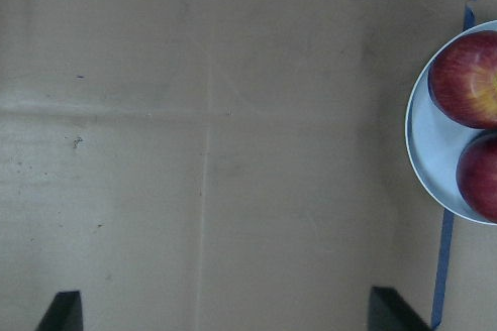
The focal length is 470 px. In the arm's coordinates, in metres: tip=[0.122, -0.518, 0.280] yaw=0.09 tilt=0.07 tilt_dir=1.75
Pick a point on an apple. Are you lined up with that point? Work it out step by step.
Apple: pixel (470, 71)
Where the gripper would land: (205, 184)
Error right in the image ≈ 0.201 m
Error up in the image ≈ 0.092 m
Image right, in the arm's axes = (cos(yaw), sin(yaw)) = (cos(0.09), sin(0.09)) = (0.996, 0.090)
Image up, in the arm's axes = (-sin(yaw), cos(yaw)) = (-0.090, 0.996)
Move = error right · image right + error up · image up = 0.201 · (0.996, 0.090) + 0.092 · (-0.090, 0.996) = (0.192, 0.110) m
New position = tip + move = (0.122, -0.518) + (0.192, 0.110) = (0.314, -0.408) m
Distance to move = √(0.192² + 0.110²) = 0.221 m
Lined up (within 0.02 m)? 0.221 ≥ 0.02, so no
